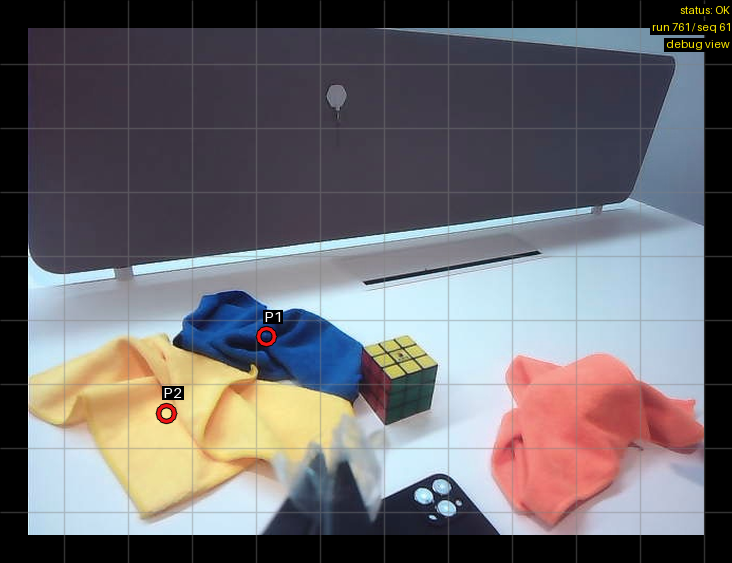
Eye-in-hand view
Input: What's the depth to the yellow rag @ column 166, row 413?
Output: roughly 45.7 cm
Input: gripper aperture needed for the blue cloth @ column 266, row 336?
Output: roughly 7.7 cm
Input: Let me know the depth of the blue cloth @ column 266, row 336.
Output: roughly 53.3 cm
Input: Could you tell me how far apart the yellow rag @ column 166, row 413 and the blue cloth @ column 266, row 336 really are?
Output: roughly 12.6 cm
